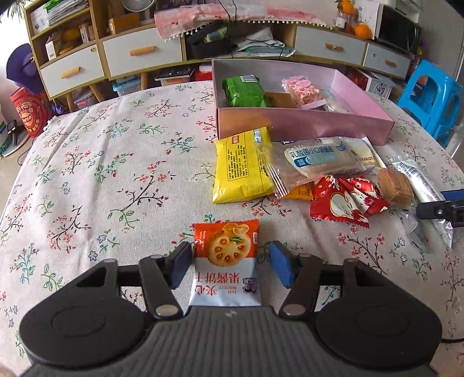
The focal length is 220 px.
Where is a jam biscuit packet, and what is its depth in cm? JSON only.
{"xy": [224, 278], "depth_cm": 13.6}
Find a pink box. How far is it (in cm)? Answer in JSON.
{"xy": [371, 122], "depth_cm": 22.9}
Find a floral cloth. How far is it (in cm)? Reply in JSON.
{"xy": [116, 179], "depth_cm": 21.0}
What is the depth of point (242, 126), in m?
0.230
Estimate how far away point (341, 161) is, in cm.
19.2
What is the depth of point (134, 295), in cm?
13.9
